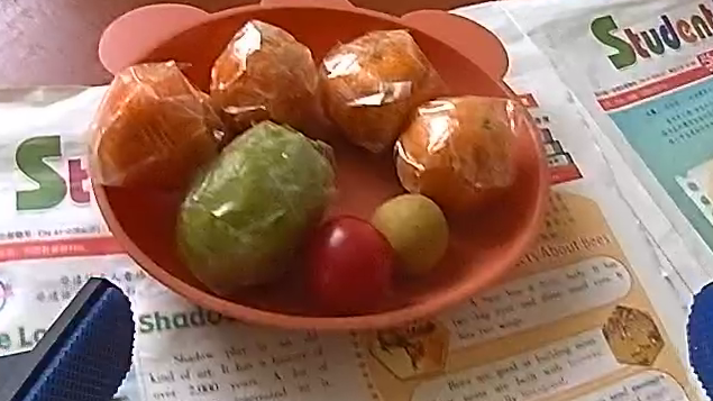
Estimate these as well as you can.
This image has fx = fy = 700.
If the small yellow-green fruit at <411, 235> and the wrapped green fruit at <257, 204> traded places in a tray, with the wrapped green fruit at <257, 204> moving to where the small yellow-green fruit at <411, 235> is, which way in the image would the wrapped green fruit at <257, 204> move, left or right?
Right
Assuming the lens faces north, is the wrapped green fruit at <257, 204> east or west of the small yellow-green fruit at <411, 235>?
West
Is the claim 'the orange plate at <139, 221> is not on the left side of the photo' correct?
No
